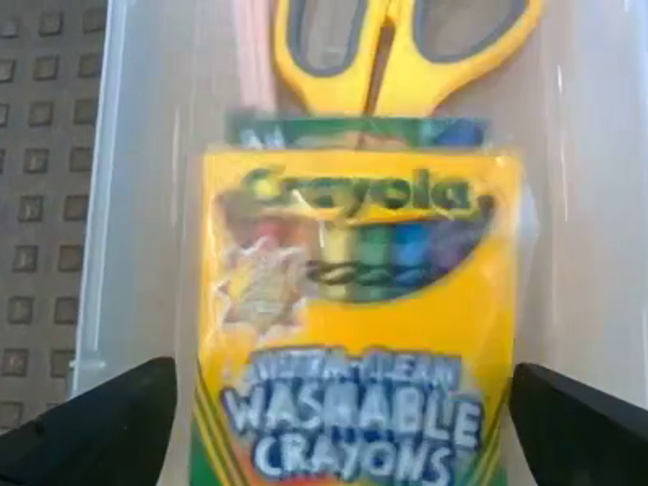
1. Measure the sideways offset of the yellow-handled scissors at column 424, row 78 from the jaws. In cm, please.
right: 2.7 centimetres
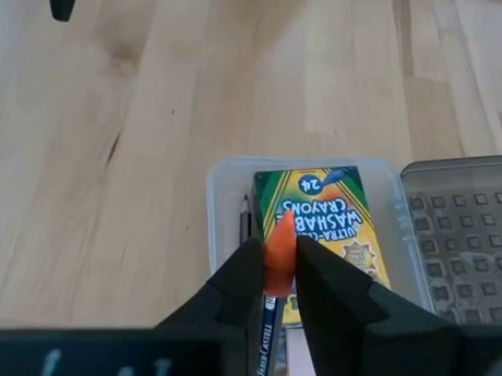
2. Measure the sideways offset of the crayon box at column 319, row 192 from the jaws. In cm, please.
right: 3.6 centimetres
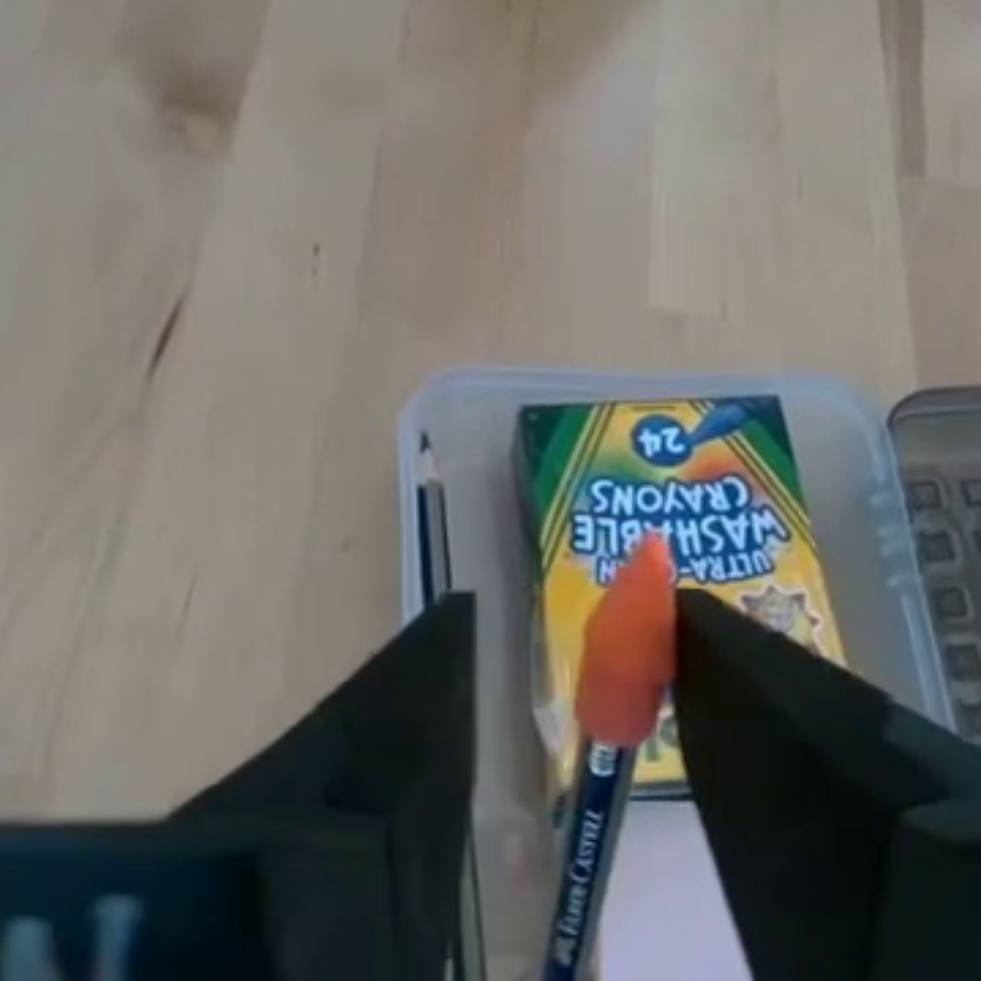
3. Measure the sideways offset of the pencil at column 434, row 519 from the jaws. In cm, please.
left: 2.9 centimetres
